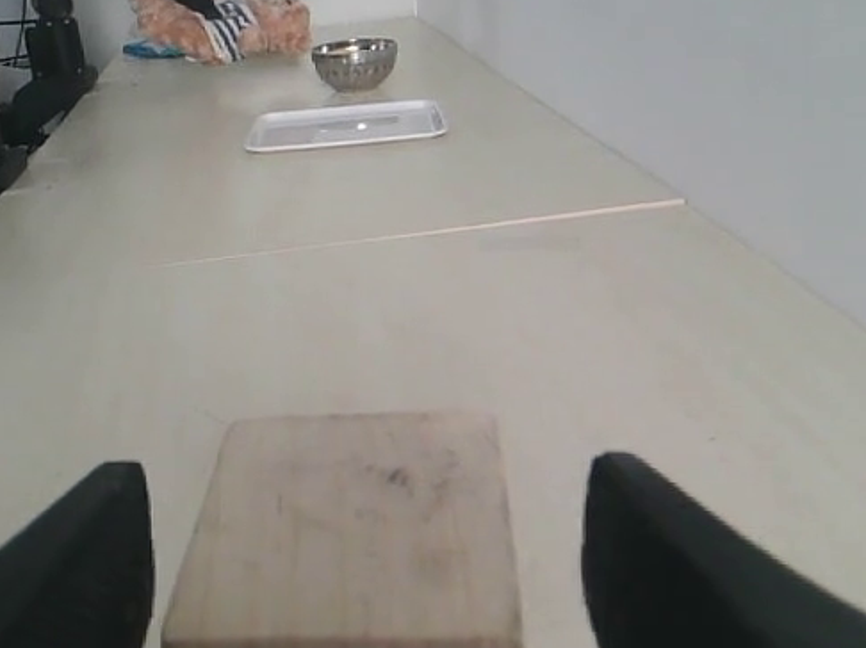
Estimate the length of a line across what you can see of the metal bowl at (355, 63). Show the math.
Physical size ≈ 12.6 cm
Opposite edges: (314, 64), (394, 64)
Size in pixels = 394 - 314 = 80 px
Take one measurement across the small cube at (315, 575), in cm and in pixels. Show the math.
Physical size ≈ 4.3 cm
Opposite edges: (179, 575), (515, 575)
Size in pixels = 515 - 179 = 336 px
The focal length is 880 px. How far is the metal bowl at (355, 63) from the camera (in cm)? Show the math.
Depth = focal length · physical size / size in pixels = 880 · 12.6 / 80 = 138.6 cm
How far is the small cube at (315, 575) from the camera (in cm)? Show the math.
Depth = focal length · physical size / size in pixels = 880 · 4.3 / 336 = 11.3 cm
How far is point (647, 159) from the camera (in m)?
0.875
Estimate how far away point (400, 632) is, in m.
0.103
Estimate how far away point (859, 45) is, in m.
0.550
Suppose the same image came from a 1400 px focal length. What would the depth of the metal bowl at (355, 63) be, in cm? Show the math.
Depth = focal length · physical size / size in pixels = 1400 · 12.6 / 80 = 220.5 cm
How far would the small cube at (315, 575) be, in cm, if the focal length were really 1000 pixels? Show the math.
Depth = focal length · physical size / size in pixels = 1000 · 4.3 / 336 = 12.8 cm
